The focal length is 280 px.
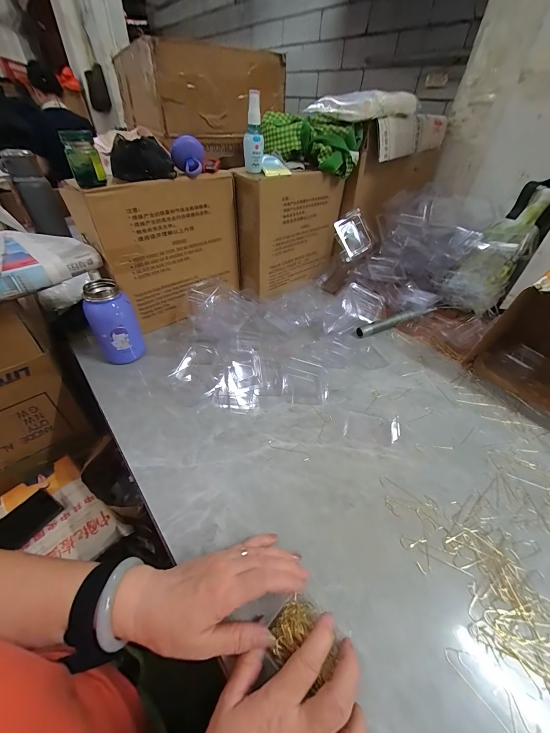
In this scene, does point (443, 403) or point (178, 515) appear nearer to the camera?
point (178, 515)

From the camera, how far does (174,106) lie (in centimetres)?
64.2

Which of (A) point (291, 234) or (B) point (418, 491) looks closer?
(B) point (418, 491)

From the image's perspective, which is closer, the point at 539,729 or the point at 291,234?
the point at 539,729

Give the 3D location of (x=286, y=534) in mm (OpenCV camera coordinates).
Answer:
(13, 198, 332)

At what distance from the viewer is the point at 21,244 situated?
0.535 m

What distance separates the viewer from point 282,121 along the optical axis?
64.0 centimetres

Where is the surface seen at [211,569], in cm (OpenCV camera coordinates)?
(-6.0, 19.0, 26.4)

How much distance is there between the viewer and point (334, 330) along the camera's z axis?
0.614 meters

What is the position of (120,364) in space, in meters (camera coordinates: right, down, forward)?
(-0.295, -0.003, 0.539)

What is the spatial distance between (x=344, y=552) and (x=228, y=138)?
89.9 cm

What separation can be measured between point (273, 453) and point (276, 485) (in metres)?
0.048

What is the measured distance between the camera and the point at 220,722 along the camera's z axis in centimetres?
21.3

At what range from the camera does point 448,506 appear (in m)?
0.366

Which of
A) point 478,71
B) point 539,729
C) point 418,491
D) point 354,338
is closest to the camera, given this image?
point 539,729

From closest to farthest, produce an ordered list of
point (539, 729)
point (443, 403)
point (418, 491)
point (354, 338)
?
point (539, 729)
point (418, 491)
point (443, 403)
point (354, 338)

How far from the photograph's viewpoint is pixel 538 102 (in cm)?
64.8

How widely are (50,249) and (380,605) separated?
2.383 feet

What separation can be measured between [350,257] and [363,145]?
235 mm

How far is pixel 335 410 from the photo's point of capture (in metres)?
0.480

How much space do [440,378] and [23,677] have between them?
0.642 m

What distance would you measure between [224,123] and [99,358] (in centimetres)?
63.9

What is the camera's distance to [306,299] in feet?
2.263
